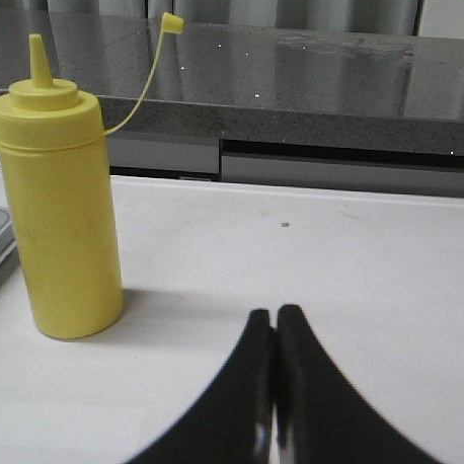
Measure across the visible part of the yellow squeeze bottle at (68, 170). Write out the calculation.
Physical size ≈ 17.2 cm
Edges: (55, 79), (93, 333)
Size in the image = √((93 - 55)² + (333 - 79)²) = 257 px
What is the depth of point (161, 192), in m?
0.565
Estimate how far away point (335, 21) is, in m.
1.110
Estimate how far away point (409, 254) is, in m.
0.475
